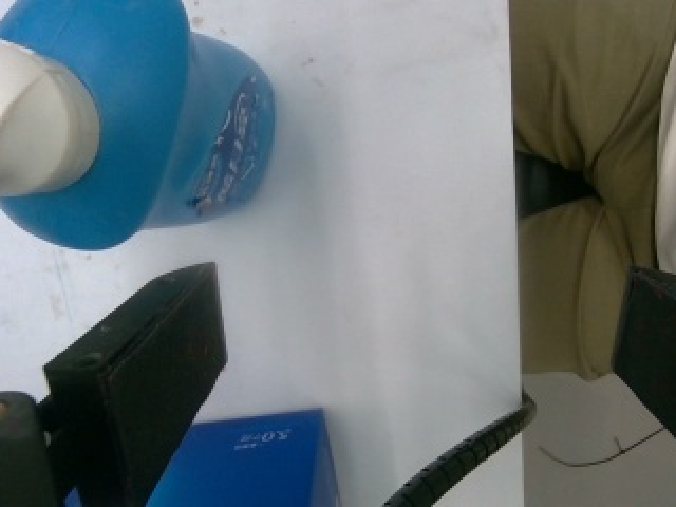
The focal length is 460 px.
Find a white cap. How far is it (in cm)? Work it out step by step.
Position in the image: (9, 106)
Opposite edges: (11, 45), (11, 193)
Size in the image = 193 - 45 = 148 px
Real size ≈ 3.0 cm
Distance = focal length · real size / size in the image = 460 · 3.0 / 148 = 9.3 cm
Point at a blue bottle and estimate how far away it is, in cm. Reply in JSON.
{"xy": [180, 91], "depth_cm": 12.4}
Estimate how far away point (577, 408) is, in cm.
101.0
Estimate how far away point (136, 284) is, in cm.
29.6
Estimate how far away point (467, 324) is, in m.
0.310
